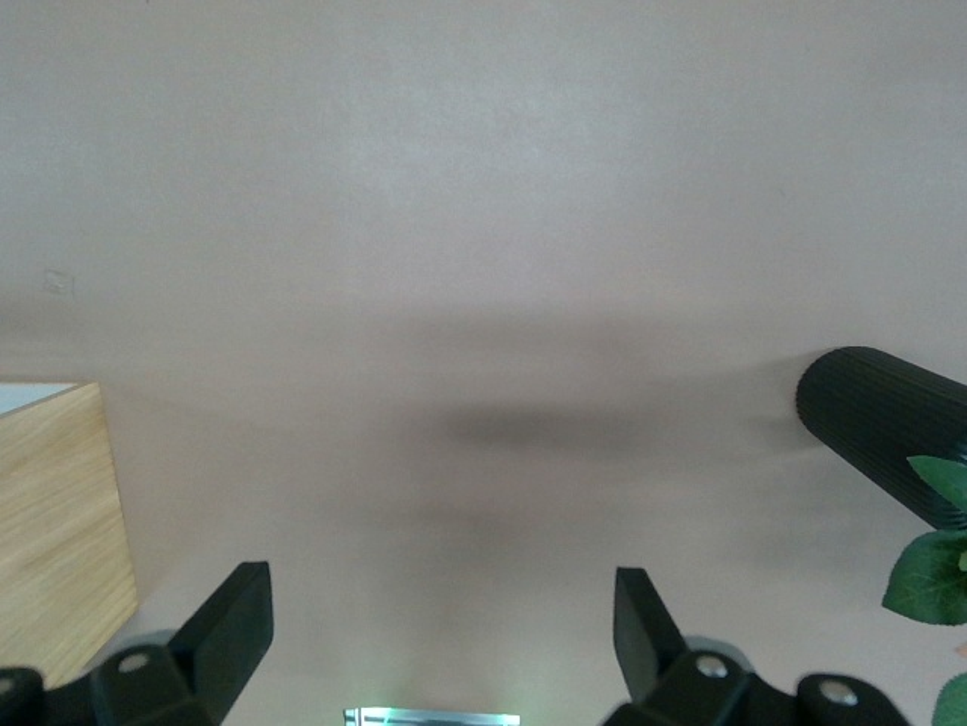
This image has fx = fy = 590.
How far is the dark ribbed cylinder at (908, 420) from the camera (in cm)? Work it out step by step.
Real size ≈ 9.0 cm
Opposite edges: (866, 476), (941, 377)
Size in pixels = √((941 - 866)² + (476 - 377)²) = 124 px
Distance from the camera = focal length × real size / size in pixels = 590 × 9.0 / 124 = 42.8 cm
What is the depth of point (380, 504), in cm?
58.9
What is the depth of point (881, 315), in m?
0.520
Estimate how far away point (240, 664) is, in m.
0.133
